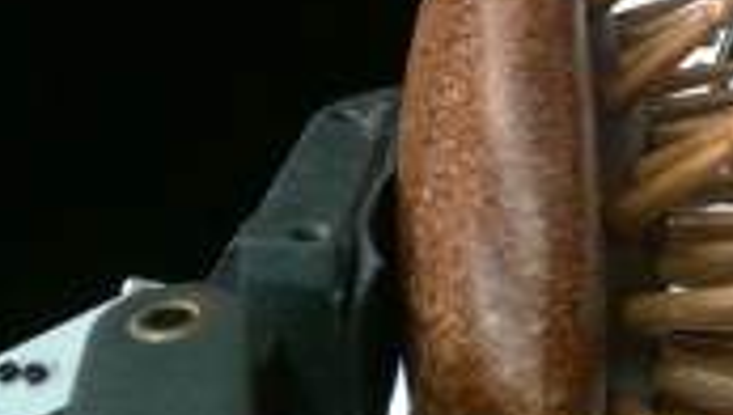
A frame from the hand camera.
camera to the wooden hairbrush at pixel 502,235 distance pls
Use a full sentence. The photo places the wooden hairbrush at pixel 502,235 at a depth of 0.069 m.
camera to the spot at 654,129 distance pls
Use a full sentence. The photo places the spot at 654,129 at a depth of 0.096 m.
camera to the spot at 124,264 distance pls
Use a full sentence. The photo places the spot at 124,264 at a depth of 1.302 m.
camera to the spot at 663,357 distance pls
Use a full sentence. The photo places the spot at 663,357 at a depth of 0.087 m.
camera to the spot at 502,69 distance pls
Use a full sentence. The photo places the spot at 502,69 at a depth of 0.072 m.
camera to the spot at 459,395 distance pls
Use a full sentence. The photo places the spot at 459,395 at a depth of 0.072 m.
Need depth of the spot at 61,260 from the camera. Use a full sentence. From the viewpoint of this photo, the spot at 61,260 is 1.266 m away.
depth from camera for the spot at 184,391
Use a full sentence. The distance between the lens and the spot at 184,391 is 0.065 m.
